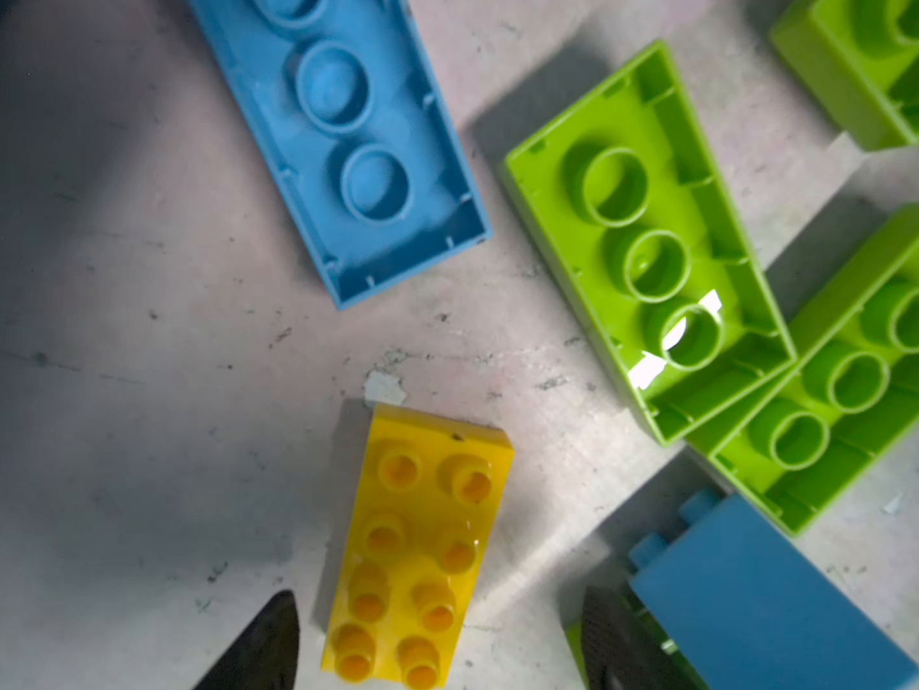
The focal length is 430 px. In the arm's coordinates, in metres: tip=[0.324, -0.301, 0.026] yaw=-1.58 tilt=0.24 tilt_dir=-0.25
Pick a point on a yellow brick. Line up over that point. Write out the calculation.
Yellow brick: at (419, 539)
Where the gripper would land: (435, 601)
Offset right in the image ≈ -0.003 m
Offset up in the image ≈ 0.013 m
Image right, in the arm's axes = (cos(yaw), sin(yaw)) = (cos(-1.58), sin(-1.58)) = (-0.009, -1.000)
Image up, in the arm's axes = (-sin(yaw), cos(yaw)) = (1.000, -0.009)
Move = offset right · image right + offset up · image up = -0.003 · (-0.009, -1.000) + 0.013 · (1.000, -0.009) = (0.013, 0.003) m
Target = tip + move = (0.324, -0.301) + (0.013, 0.003) = (0.337, -0.298) m
Length of the move = √(0.013² + 0.003²) = 0.013 m
Lined up before the move (within 0.02 m)? 0.013 < 0.02, so yes
